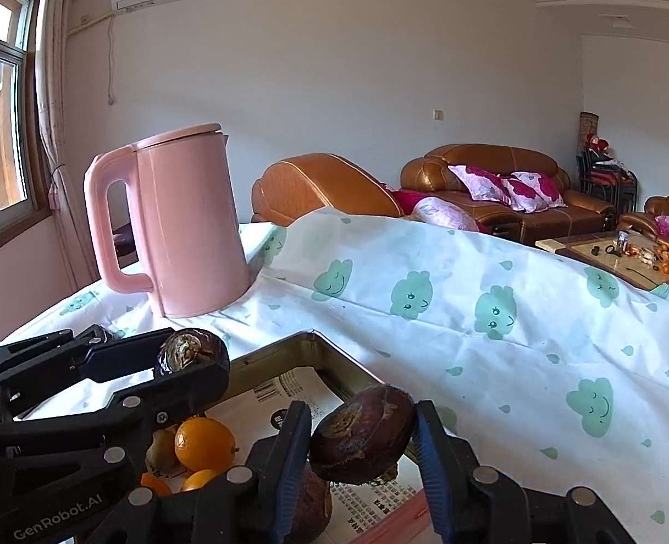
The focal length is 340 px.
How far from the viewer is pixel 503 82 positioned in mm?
2705

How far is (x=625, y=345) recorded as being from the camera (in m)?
0.230

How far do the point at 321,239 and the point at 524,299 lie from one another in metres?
0.253

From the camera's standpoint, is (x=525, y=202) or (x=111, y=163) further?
(x=525, y=202)

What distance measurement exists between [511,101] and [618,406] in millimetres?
3595

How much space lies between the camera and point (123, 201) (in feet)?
6.247

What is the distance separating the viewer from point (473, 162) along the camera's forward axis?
255.1 cm

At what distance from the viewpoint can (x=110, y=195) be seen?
1851 millimetres

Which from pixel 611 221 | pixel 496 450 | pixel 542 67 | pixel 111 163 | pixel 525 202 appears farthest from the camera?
pixel 542 67

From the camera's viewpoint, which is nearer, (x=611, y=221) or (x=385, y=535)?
(x=385, y=535)

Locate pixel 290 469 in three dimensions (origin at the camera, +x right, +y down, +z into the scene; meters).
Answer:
(-0.013, 0.052, 0.079)

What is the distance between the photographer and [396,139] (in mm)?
2572

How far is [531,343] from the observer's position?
0.272m

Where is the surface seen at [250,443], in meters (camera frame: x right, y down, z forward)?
(-0.059, 0.113, 0.201)

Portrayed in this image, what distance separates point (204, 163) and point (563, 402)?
0.413 metres

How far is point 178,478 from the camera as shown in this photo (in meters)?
0.172

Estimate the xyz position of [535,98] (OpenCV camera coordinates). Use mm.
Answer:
(2121, -2020, 2894)

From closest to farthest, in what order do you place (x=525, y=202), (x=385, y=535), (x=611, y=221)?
(x=385, y=535) → (x=525, y=202) → (x=611, y=221)

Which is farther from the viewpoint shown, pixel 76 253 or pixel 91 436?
pixel 76 253

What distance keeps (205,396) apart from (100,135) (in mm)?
2426

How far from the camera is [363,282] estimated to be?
0.380 metres

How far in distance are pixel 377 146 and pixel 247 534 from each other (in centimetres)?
271.9

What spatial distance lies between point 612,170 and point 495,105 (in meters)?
1.557
